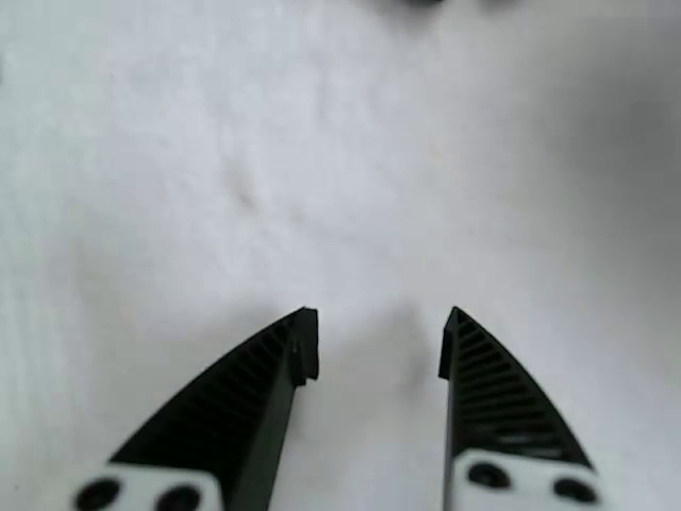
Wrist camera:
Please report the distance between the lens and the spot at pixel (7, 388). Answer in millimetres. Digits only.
159

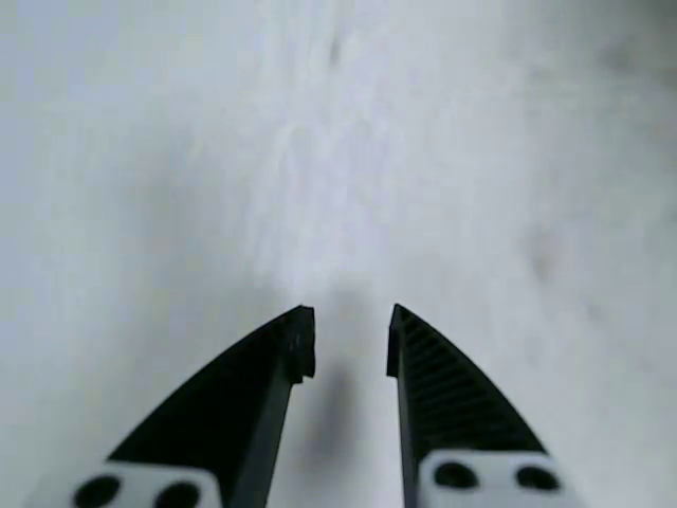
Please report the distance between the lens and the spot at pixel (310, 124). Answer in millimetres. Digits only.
176

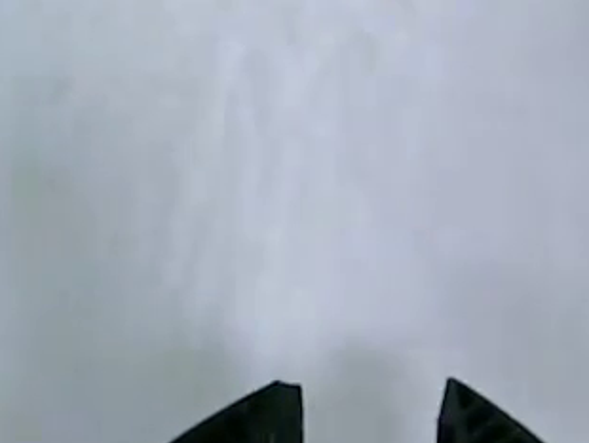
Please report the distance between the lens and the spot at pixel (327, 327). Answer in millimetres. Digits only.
158

